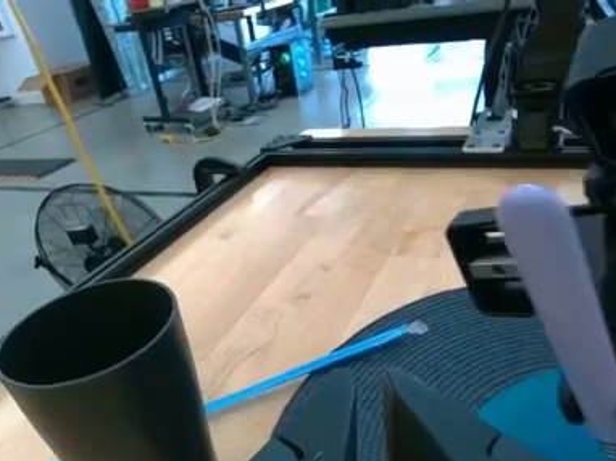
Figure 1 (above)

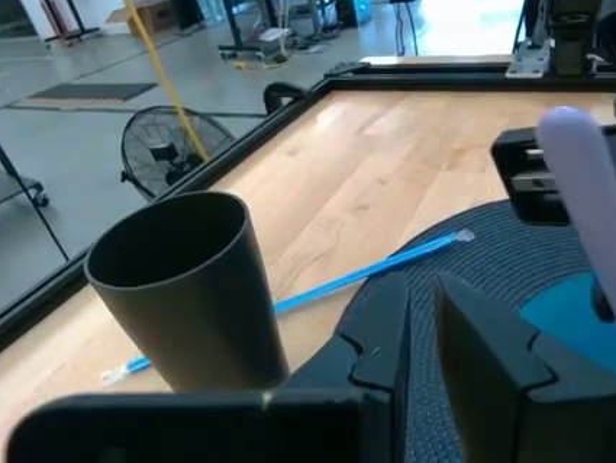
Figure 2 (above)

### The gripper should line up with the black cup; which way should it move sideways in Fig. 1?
Left

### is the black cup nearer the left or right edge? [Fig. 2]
Left

